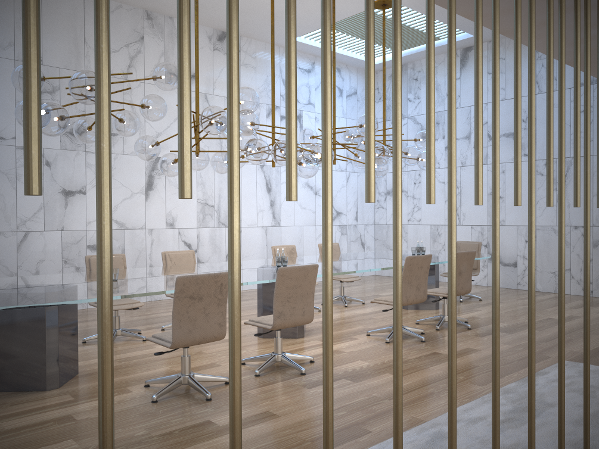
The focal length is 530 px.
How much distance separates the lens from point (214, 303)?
4289 millimetres

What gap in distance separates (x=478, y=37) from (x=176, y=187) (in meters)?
8.37

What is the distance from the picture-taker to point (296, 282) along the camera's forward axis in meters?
4.84

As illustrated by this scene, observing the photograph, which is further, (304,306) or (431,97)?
(304,306)

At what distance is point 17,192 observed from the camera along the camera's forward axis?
7.74 m

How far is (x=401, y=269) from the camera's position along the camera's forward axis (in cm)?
128

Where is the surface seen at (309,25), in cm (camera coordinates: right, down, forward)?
(19, -369, 979)

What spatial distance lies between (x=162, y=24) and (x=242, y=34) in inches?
65.4

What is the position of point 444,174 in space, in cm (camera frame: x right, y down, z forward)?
(318, -110, 1154)

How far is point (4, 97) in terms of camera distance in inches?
300

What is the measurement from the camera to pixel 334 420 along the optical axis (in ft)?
12.2

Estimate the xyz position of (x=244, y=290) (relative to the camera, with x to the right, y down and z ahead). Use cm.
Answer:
(-108, 130, 1046)

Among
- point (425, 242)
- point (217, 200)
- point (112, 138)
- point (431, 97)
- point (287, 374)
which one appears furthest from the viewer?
point (425, 242)

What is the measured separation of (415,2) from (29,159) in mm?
9082

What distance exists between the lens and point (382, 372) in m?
4.87

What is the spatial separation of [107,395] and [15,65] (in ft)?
27.3

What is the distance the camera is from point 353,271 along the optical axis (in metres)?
5.86

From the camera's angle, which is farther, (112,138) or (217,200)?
(217,200)

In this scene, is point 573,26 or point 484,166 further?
point 484,166

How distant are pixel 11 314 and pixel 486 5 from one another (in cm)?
419

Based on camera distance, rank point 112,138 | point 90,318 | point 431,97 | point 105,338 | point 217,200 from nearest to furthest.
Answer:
point 105,338 < point 431,97 < point 90,318 < point 112,138 < point 217,200

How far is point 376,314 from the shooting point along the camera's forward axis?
7.75 m

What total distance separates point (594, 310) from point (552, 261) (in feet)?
6.42
